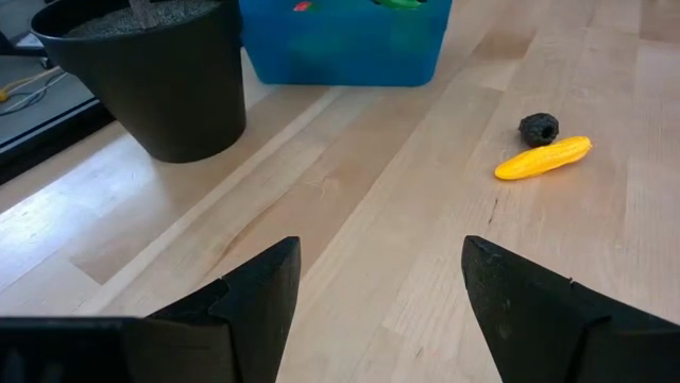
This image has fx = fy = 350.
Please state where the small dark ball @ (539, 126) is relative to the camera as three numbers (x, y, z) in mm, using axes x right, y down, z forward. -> (131, -46, 229)
